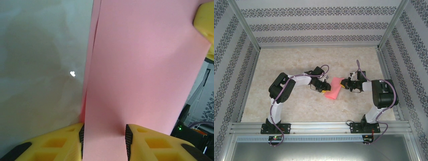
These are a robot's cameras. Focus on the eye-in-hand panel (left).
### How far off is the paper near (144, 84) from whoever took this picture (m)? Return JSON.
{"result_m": 0.111}

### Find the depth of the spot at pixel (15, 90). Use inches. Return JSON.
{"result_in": 2.2}

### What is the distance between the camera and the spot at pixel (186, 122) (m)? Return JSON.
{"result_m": 0.569}

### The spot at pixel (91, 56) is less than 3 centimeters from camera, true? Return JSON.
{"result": false}

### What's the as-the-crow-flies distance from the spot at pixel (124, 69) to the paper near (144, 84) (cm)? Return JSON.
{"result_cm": 2.7}

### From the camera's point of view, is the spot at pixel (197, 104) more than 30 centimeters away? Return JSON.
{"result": true}

